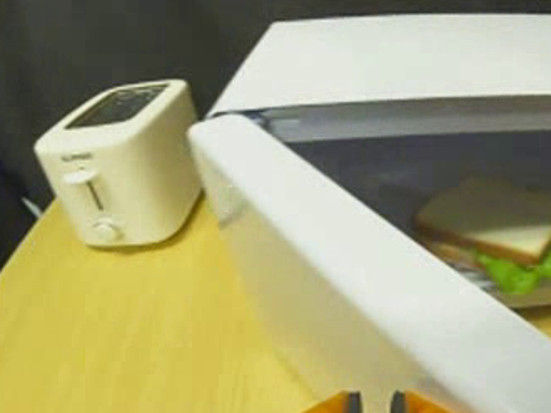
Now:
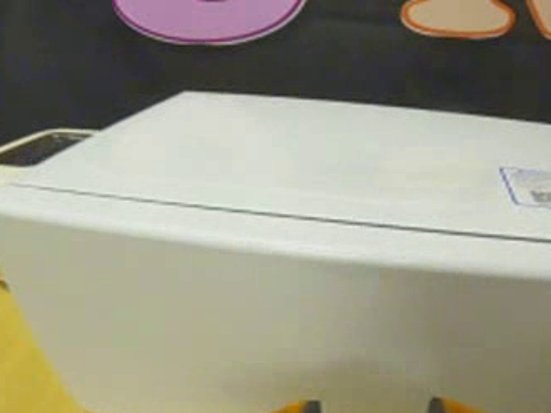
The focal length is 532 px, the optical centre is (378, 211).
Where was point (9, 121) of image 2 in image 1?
[53, 93]
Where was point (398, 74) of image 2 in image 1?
out of view
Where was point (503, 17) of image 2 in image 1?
out of view
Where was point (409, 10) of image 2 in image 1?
out of view
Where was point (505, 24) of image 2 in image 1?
out of view
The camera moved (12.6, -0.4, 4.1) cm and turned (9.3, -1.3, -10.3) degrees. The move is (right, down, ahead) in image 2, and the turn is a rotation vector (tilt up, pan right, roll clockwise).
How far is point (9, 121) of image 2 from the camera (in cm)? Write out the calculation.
In image 1: (53, 93)
Lens distortion: too large to triangulate
Depth by eye ≈ 62.8 cm
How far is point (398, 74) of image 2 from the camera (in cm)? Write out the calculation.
In image 1: out of view, so can't triangulate
Depth by eye ≈ 58.1 cm
